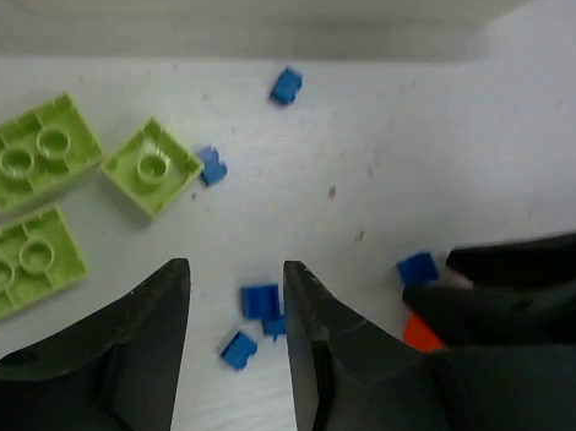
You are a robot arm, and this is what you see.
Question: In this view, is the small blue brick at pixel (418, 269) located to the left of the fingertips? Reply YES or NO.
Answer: NO

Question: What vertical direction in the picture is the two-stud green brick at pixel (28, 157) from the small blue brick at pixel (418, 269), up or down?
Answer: up

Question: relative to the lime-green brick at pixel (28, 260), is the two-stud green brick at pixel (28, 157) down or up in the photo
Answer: up

